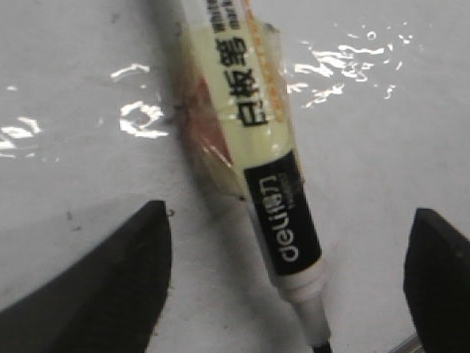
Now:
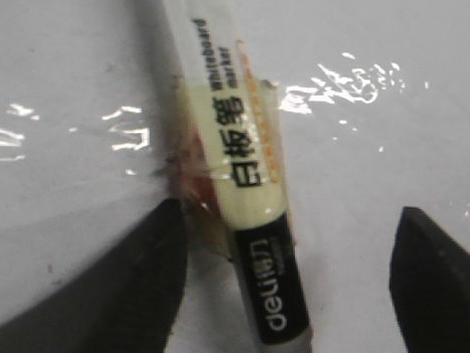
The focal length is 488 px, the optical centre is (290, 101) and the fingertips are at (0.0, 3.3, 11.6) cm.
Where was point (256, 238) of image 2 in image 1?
[265, 175]
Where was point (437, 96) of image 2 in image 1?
[443, 43]
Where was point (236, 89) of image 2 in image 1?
[239, 30]
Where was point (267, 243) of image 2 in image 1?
[276, 179]
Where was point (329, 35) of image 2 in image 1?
out of view
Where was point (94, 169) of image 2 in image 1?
[105, 119]
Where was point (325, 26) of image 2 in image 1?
out of view
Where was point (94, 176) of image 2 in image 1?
[106, 126]
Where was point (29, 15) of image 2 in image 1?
out of view
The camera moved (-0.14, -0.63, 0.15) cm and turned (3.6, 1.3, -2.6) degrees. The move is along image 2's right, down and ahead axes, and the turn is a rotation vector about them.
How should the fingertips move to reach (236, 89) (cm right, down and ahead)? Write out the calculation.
Match in image 1: (239, 30)
Lens distortion: small
With the camera's turn undone = (239, 30) rotated by (-3.6, -1.3, 2.6) degrees = (231, 58)
Shift in y = 58 - 89 = -31 px
Pixels from centre = 58 - 101 = -43 px
Depth = (focal length * move down - pixels from centre * move ahead) / shift = (488 * (-0.63) - (-43) * 0.15) / (-31) = (-307.44 - (-6.45)) / (-31) = -300.99 / (-31) = 9.7 cm
Right of the camera = (x - centre x) * depth / focal length = (236 - 290) * 9.7 / 488 = -1.1 cm
Down from the camera = (y - centre y) * depth / focal length = (89 - 101) * 9.7 / 488 = -0.2 cm
Offset = (right, down, depth) - fingertips = (-1.1, -0.2, 9.7) - (0.0, 3.3, 11.6) = (-1.1, -3.5, -1.9) cm
Would the fingertips close on that exact spot? no
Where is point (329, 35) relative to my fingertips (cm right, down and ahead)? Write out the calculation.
Match in image 1: out of view, so can't triangulate
Depth ~ 14.9 cm
Right of the camera = (x - centre x) * depth / focal length = (329 - 290) * 14.9 / 488 = 1.2 cm
Down from the camera = (y - centre y) * depth / focal length = (35 - 101) * 14.9 / 488 = -2.0 cm
Offset = (right, down, depth) - fingertips = (1.2, -2.0, 14.9) - (0.0, 3.3, 11.6) = (1.2, -5.3, 3.3) cm
Would the fingertips close on that exact spot? no
